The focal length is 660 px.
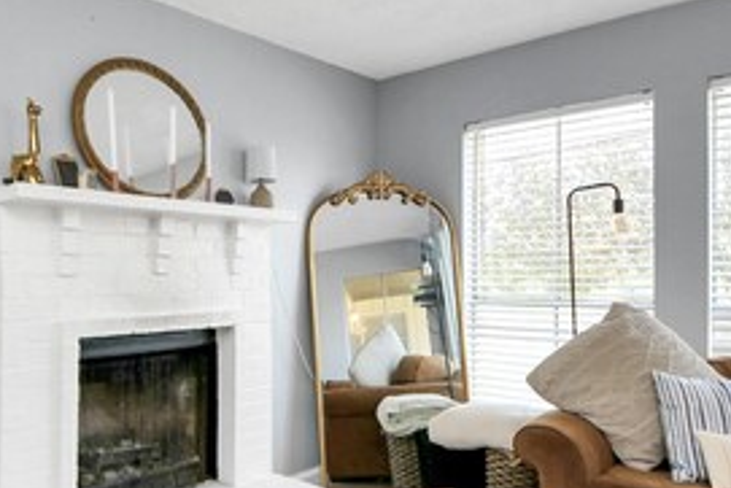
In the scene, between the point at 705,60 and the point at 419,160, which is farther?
the point at 419,160

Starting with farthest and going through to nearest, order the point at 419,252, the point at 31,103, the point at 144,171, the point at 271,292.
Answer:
1. the point at 419,252
2. the point at 271,292
3. the point at 144,171
4. the point at 31,103

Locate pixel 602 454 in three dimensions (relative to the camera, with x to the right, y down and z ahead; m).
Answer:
(0.90, 0.88, 3.04)

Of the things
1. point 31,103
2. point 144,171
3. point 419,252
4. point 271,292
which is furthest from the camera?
point 419,252

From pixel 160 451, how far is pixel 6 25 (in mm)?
2014

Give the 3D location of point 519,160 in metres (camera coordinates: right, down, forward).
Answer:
(0.81, -0.48, 4.35)

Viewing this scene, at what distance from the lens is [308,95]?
4111 millimetres

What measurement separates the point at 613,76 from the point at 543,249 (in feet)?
3.21

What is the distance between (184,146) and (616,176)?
92.0 inches

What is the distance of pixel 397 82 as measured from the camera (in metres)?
4.74

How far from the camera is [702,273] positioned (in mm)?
3836

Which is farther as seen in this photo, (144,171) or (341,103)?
(341,103)

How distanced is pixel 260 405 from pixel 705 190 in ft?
7.97

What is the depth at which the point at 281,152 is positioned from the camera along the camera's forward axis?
3.86m

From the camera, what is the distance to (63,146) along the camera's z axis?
8.47 feet

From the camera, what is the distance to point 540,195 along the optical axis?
4.28m

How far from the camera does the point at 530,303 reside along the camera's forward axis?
429 cm

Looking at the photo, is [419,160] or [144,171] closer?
[144,171]

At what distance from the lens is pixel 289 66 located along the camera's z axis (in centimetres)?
397

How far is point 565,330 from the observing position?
4.19m

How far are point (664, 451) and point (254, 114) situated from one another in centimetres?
245

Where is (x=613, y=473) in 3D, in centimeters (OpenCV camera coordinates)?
(92, 93, 297)

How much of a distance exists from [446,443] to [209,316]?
1.51 metres
